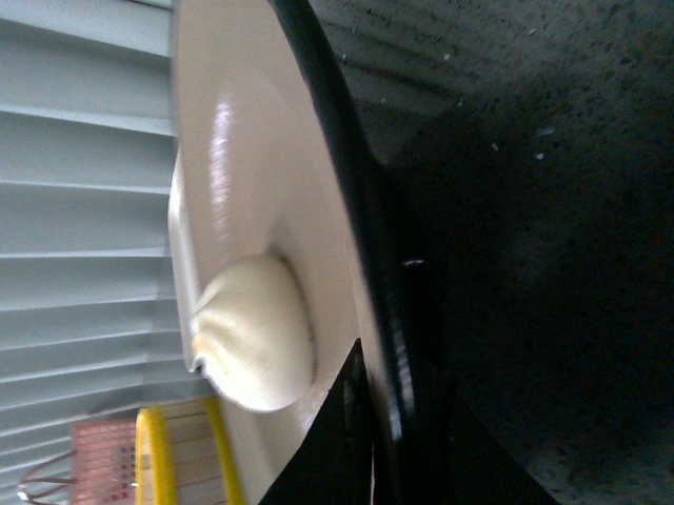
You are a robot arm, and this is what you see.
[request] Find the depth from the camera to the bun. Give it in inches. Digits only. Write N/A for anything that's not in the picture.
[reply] 5.9
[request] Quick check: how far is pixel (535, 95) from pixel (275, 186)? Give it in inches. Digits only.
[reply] 3.6
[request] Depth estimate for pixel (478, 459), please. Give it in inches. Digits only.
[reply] 2.5
